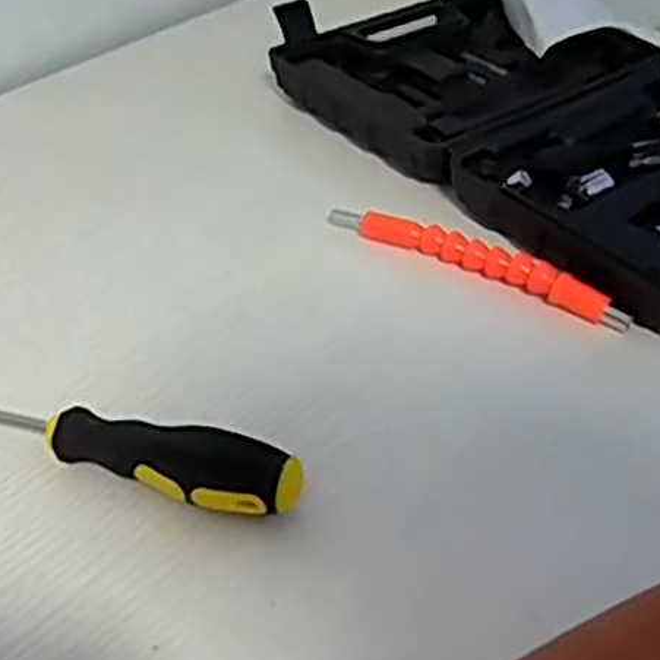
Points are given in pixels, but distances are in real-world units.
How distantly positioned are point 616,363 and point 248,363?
0.172m

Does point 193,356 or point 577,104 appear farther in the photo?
point 577,104

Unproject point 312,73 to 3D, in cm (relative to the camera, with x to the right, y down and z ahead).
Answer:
(-1.0, -15.8, 59.8)

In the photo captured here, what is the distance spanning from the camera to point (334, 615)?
0.341 meters

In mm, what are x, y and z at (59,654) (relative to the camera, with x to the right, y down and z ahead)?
(-93, 112, 335)

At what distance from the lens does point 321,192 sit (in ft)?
1.866

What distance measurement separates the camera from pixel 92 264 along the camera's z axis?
52.0cm

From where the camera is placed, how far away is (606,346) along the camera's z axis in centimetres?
44.8

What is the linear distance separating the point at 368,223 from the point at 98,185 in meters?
0.174

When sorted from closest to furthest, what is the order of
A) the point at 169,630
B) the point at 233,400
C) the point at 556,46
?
the point at 169,630 < the point at 233,400 < the point at 556,46

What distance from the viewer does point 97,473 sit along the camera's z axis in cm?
39.1

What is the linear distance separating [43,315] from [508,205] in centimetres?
24.1

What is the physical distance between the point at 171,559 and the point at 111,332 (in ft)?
0.487

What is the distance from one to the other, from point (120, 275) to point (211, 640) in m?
0.232

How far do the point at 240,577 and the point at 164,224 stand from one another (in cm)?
25.7

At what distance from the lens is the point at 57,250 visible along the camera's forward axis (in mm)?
530

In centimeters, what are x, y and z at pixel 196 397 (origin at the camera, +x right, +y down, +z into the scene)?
(-5.9, 3.0, 42.8)

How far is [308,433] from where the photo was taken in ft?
1.324

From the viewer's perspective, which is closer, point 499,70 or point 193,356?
point 193,356

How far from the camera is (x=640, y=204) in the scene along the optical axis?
1.671 feet

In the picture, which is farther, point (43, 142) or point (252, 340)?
point (43, 142)

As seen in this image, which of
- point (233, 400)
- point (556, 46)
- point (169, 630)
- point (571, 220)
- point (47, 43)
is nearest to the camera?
point (169, 630)

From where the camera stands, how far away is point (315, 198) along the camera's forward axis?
1.845ft
